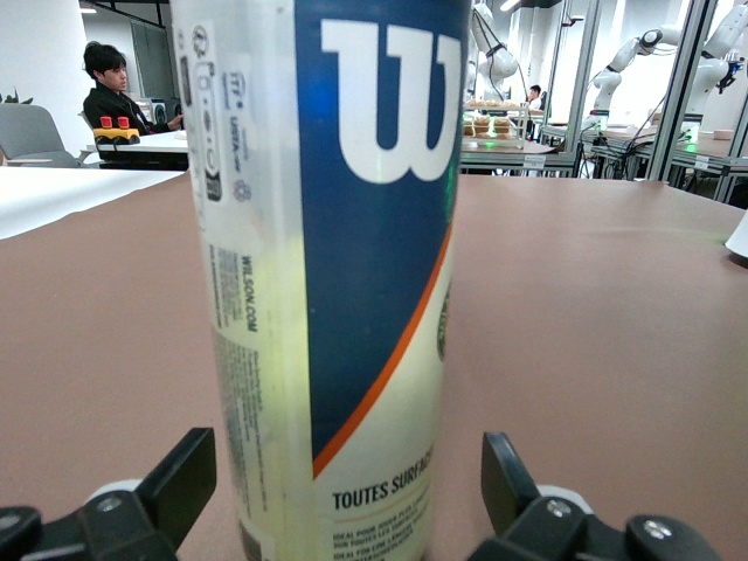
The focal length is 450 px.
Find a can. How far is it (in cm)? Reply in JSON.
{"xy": [323, 110], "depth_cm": 9.2}
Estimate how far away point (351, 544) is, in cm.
13.7
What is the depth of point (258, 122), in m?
0.09
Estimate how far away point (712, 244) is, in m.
0.64
